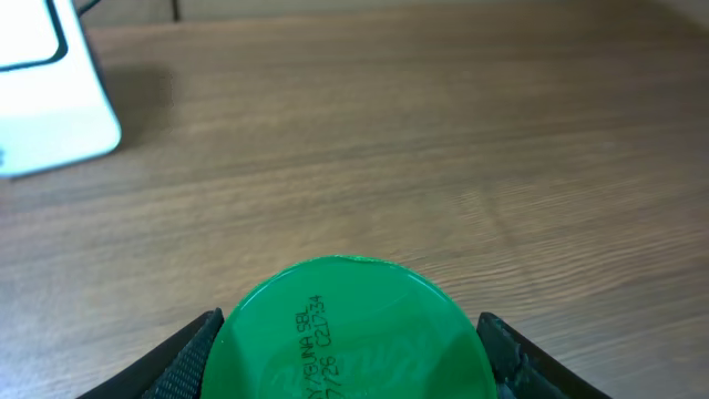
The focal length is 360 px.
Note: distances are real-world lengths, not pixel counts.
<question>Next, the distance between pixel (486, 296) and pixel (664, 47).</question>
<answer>0.472m.</answer>
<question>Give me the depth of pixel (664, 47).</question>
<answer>0.462m.</answer>
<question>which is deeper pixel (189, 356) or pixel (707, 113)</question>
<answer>Pixel (707, 113).</answer>
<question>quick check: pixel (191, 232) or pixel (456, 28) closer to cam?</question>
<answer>Pixel (191, 232).</answer>
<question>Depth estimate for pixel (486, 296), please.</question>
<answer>0.230m.</answer>
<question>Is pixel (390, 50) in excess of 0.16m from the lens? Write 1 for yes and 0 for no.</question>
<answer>1</answer>
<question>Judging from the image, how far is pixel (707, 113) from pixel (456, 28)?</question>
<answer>0.282m.</answer>
